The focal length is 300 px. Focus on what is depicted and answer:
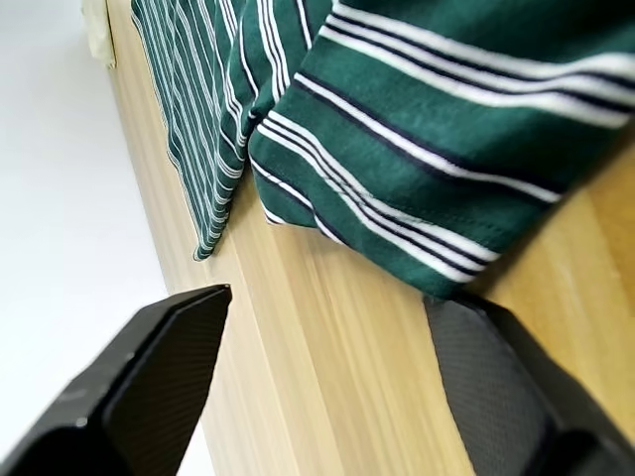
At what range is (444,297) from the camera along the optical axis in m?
0.07

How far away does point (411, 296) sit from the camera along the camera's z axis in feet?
0.32

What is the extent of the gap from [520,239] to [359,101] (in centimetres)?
5.1

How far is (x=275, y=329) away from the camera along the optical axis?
7.67 inches

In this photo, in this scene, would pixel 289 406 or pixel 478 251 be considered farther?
pixel 289 406

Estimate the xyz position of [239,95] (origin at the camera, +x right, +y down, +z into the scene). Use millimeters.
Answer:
(-34, -68, 127)

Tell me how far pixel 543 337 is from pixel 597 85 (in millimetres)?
52

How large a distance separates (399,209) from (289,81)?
63 millimetres

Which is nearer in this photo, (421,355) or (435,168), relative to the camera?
(435,168)

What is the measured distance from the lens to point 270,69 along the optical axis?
10.7cm

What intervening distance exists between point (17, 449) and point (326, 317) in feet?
0.36

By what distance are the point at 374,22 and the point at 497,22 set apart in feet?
0.09

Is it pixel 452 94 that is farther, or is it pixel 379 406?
pixel 379 406

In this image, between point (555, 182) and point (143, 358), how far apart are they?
0.285 ft

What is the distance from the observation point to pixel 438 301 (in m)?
0.08

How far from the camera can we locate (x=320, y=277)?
139 millimetres

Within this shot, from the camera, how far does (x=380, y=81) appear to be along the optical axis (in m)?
0.07

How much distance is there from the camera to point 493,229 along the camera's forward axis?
0.218 ft

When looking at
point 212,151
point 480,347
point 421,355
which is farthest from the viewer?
point 212,151

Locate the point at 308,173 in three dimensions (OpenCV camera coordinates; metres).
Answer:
(-0.004, -0.027, 0.097)

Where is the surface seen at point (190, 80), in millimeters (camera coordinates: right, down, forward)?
(-92, -123, 210)

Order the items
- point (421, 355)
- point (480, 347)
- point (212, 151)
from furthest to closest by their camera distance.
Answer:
1. point (212, 151)
2. point (421, 355)
3. point (480, 347)

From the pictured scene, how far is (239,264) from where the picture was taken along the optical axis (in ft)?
0.74
